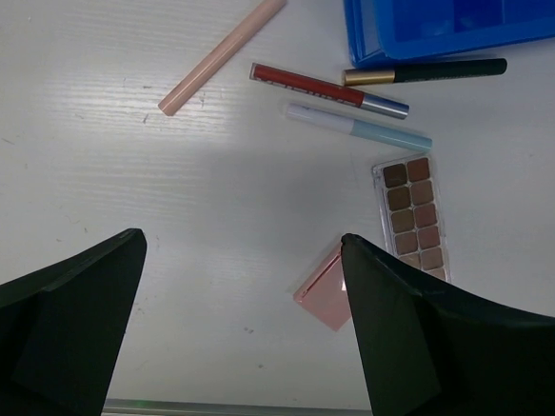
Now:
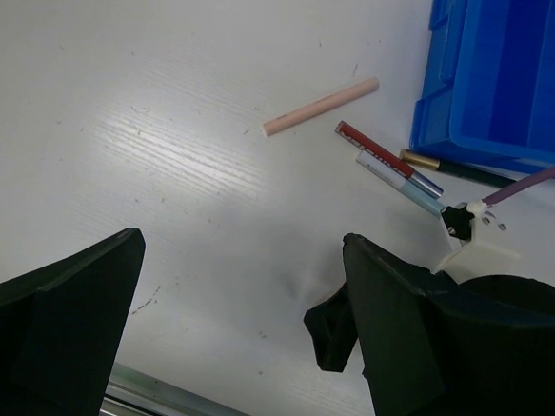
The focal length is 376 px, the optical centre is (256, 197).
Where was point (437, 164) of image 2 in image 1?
[392, 75]
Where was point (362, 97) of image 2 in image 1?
[270, 20]
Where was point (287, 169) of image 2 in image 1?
[210, 147]
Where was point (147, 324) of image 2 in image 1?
[126, 356]
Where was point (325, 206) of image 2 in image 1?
[269, 173]
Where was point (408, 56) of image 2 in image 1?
out of view
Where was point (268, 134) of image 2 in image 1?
[171, 114]
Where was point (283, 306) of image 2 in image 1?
[259, 295]
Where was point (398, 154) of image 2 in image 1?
[339, 80]
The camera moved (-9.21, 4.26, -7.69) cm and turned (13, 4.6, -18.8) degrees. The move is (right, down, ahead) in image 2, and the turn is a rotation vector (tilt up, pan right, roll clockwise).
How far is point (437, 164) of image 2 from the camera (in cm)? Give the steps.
Match in image 1: (392, 75)
Lens distortion: small
Corrected for the turn = (392, 75) rotated by (-13, -4.6, 18.8) degrees = (372, 207)
Disparity in x = 372 − 437 = -65 px
Pixels from centre = 372 − 256 = 116 px
Depth = (focal length × move right − pixels from centre × move ahead) ÷ disparity = (376 × (-9.21) − 116 × (-7.69)) ÷ (-65) = (-3462.96 − (-892.04)) ÷ (-65) = -2570.92 ÷ (-65) = 39.6 cm
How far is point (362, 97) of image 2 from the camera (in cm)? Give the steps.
Match in image 1: (270, 20)
Lens distortion: small
Corrected for the turn = (270, 20) rotated by (-13, -4.6, 18.8) degrees = (279, 123)
Disparity in x = 279 − 362 = -83 px
Pixels from centre = 279 − 256 = 23 px
Depth = (focal length × move right − pixels from centre × move ahead) ÷ disparity = (376 × (-9.21) − 23 × (-7.69)) ÷ (-83) = (-3462.96 − (-176.87)) ÷ (-83) = -3286.09 ÷ (-83) = 39.6 cm
